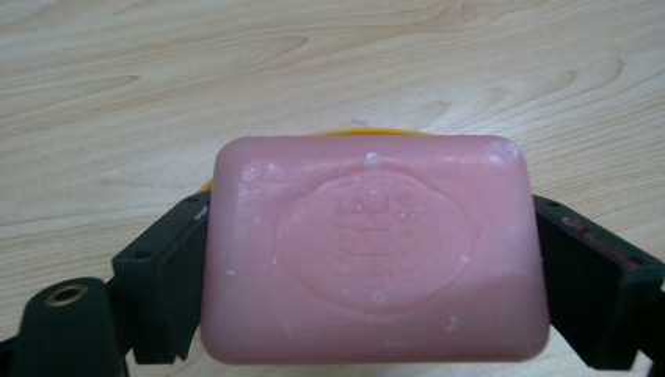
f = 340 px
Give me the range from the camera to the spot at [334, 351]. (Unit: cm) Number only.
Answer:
7.0
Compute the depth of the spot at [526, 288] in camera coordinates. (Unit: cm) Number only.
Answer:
7.3
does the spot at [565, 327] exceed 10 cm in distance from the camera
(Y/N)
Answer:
N
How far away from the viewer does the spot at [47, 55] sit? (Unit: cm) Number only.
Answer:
19.3
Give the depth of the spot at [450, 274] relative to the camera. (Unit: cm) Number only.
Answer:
7.2
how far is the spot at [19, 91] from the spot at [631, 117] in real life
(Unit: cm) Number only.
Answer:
34.8
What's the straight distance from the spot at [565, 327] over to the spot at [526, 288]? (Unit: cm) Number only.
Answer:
1.2
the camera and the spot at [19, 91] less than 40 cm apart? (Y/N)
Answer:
Y
